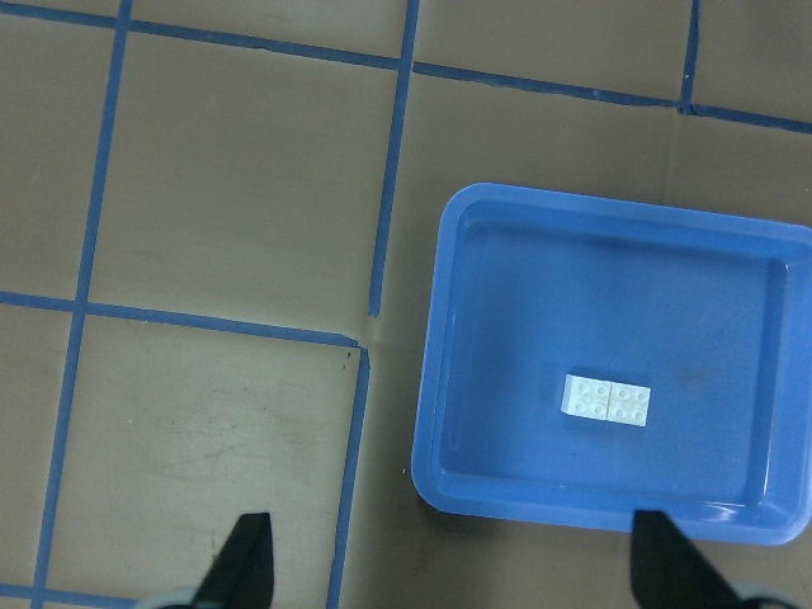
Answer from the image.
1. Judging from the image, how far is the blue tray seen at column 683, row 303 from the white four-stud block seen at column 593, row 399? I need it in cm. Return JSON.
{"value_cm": 11.8}
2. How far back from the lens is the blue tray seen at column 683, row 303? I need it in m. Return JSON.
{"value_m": 0.499}
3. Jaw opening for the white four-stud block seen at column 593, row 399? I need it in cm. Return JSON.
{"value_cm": 2.9}
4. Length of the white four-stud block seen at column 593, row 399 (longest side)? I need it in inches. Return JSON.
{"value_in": 2.7}
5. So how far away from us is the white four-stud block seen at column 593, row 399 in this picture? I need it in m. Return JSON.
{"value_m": 0.467}
